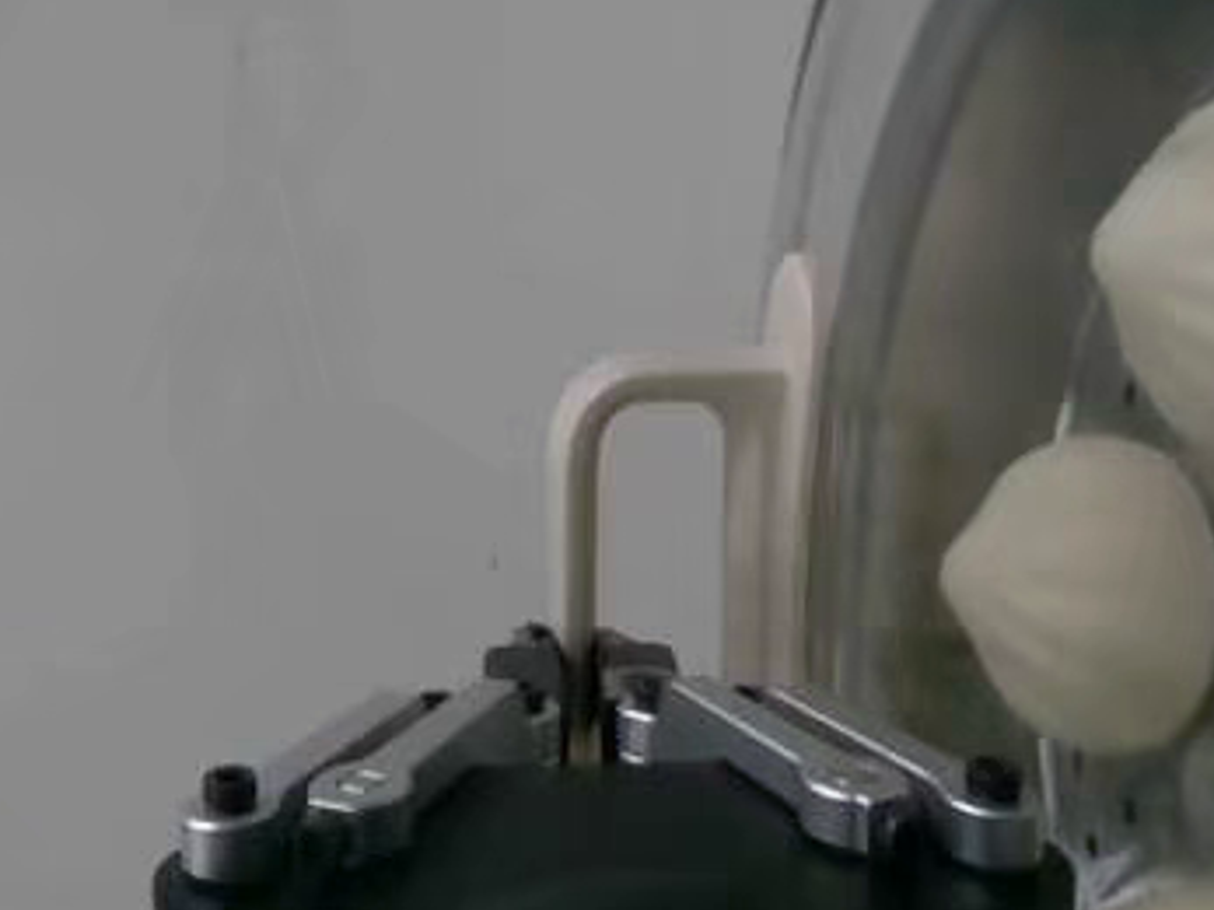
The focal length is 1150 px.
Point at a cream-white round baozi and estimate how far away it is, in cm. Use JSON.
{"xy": [1082, 554], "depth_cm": 26.3}
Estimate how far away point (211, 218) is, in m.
0.534
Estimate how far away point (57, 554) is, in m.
0.547
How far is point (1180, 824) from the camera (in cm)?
26.8
